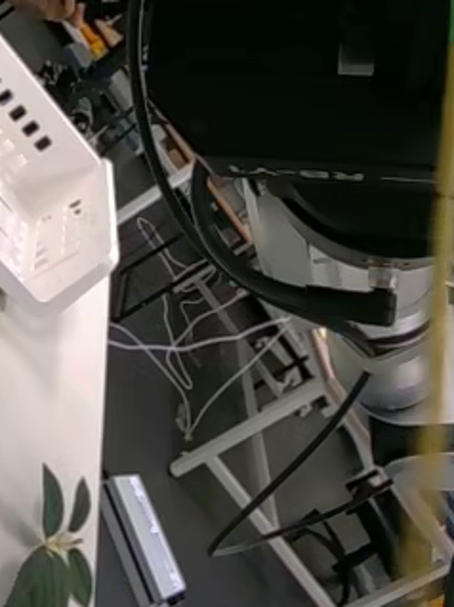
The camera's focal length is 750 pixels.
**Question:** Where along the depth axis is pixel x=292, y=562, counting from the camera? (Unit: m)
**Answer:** Maybe 3.239 meters.

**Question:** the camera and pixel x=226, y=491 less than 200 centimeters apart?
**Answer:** No

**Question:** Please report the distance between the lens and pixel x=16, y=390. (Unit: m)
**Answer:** Close to 0.684 meters.

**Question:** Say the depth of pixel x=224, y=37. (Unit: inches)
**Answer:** The camera is 6.2 inches from pixel x=224, y=37.

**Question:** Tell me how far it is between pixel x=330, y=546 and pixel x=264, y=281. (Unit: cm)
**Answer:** Around 400.8 centimeters.

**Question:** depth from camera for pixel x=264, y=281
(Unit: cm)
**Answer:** I'd estimate 25.3 centimeters.

